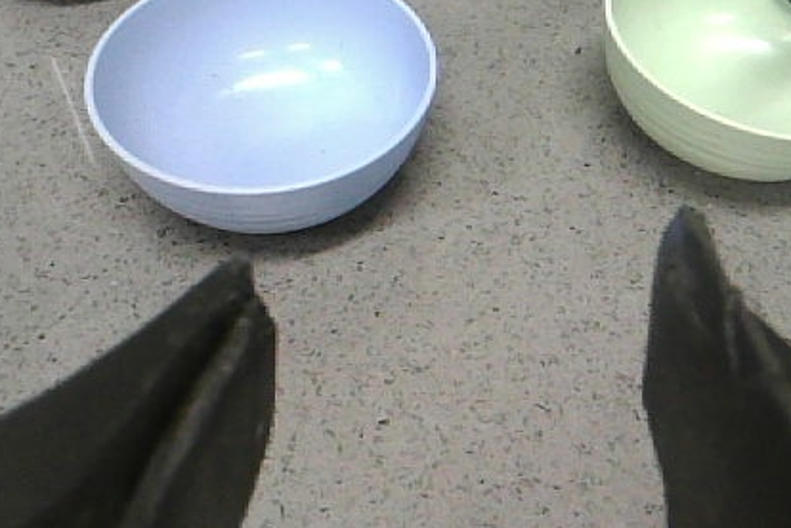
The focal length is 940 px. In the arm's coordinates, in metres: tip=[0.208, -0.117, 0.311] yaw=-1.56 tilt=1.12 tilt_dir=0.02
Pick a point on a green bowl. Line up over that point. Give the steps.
Green bowl: at (755, 92)
Spot straight below the gripper: below the image
Gap right in the image: about 0.138 m
Gap up in the image: about 0.268 m
Image right, in the arm's axes = (cos(yaw), sin(yaw)) = (cos(-1.56), sin(-1.56)) = (0.011, -1.000)
Image up, in the arm's axes = (-sin(yaw), cos(yaw)) = (1.000, 0.011)
Move = gap right * image right + gap up * image up = 0.138 * (0.011, -1.000) + 0.268 * (1.000, 0.011) = (0.270, -0.135) m
Target = tip + move = (0.208, -0.117) + (0.270, -0.135) = (0.478, -0.252) m
Distance to move = sqrt(0.270^2 + (-0.135)^2) = 0.302 m
Lined up before the move (within 0.02 m)? 0.302 >= 0.02, so no
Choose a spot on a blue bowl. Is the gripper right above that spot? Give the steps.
Blue bowl: at (258, 92)
Spot straight below the gripper: below the image
Gap right in the image: about -0.092 m
Gap up in the image: about 0.243 m
Image right, in the arm's axes = (cos(yaw), sin(yaw)) = (cos(-1.56), sin(-1.56)) = (0.011, -1.000)
Image up, in the arm's axes = (-sin(yaw), cos(yaw)) = (1.000, 0.011)
Move = gap right * image right + gap up * image up = -0.092 * (0.011, -1.000) + 0.243 * (1.000, 0.011) = (0.242, 0.095) m
Target = tip + move = (0.208, -0.117) + (0.242, 0.095) = (0.450, -0.022) m
Distance to move = sqrt(0.242^2 + 0.095^2) = 0.260 m
Lined up (within 0.02 m)? 0.260 >= 0.02, so no
